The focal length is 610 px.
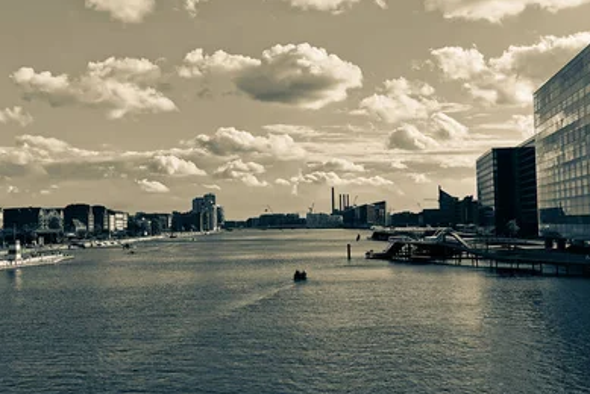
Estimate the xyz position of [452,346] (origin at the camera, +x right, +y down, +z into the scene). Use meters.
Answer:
(16.57, 15.75, 65.16)

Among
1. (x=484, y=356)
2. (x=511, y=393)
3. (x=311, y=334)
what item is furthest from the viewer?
(x=311, y=334)

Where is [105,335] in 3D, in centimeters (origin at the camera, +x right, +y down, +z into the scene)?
(-2269, 1664, 7336)

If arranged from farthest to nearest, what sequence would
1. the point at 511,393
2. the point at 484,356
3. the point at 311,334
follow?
the point at 311,334 → the point at 484,356 → the point at 511,393

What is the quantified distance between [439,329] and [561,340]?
13735 millimetres

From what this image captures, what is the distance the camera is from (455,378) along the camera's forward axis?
52974 millimetres

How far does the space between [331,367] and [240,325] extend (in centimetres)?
2454

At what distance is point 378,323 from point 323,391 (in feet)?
101

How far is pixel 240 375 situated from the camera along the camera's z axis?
178 ft

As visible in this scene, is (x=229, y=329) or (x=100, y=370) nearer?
(x=100, y=370)

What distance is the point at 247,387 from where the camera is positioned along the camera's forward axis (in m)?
50.7

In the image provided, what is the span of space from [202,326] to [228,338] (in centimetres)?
909

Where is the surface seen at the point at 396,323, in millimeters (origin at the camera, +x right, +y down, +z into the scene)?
(12921, 16181, 78741)

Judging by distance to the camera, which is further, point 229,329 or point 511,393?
point 229,329

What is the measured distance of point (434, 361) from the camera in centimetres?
5878

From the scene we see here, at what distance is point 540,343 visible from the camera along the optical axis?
65617mm

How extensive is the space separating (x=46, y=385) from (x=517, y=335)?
4964 cm

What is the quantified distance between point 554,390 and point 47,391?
40702mm

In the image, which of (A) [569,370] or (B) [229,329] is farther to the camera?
(B) [229,329]

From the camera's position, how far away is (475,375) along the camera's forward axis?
2118 inches

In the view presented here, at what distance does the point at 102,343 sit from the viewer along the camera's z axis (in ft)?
226

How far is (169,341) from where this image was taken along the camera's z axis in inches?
2718

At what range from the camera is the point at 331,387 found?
166 ft
